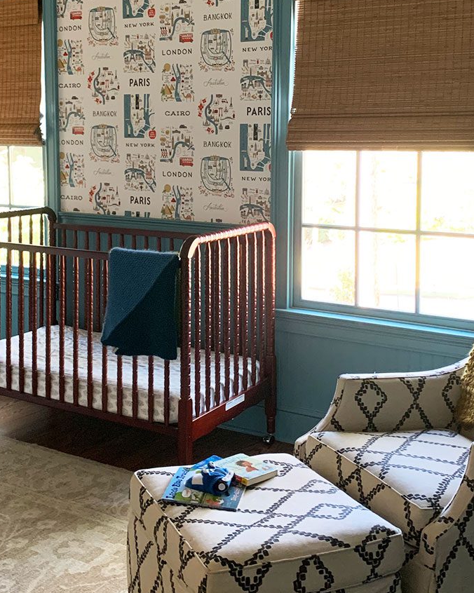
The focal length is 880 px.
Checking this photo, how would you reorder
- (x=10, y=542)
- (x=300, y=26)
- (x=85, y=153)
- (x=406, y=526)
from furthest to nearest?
1. (x=85, y=153)
2. (x=300, y=26)
3. (x=10, y=542)
4. (x=406, y=526)

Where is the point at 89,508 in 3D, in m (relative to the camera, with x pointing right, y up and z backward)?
(-0.50, -0.72, -3.01)

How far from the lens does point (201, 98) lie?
12.2ft

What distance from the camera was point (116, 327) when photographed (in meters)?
3.15

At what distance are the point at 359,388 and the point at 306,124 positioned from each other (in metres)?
1.25

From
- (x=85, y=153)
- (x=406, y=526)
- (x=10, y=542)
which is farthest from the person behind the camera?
(x=85, y=153)

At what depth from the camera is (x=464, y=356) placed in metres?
3.24

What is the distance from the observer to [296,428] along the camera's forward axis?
145 inches

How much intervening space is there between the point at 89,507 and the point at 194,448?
26.9 inches

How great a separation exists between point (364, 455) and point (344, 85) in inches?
60.7

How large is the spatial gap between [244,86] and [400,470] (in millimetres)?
1880

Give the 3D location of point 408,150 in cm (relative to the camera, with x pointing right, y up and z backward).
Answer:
(62, 53, -321)

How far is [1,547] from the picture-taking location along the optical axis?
272cm

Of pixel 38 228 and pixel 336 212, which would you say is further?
pixel 38 228

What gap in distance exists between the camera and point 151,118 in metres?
3.86

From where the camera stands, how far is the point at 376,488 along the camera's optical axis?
2250 millimetres

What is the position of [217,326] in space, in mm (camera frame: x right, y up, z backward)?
(-74, -116, -3367)

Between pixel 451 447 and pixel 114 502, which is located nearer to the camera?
pixel 451 447

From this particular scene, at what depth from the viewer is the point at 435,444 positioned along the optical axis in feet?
8.07

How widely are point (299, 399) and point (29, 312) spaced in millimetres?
1379

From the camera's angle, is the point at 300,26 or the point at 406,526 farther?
the point at 300,26

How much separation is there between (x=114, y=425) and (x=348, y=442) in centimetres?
165

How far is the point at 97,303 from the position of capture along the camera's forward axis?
13.5 feet
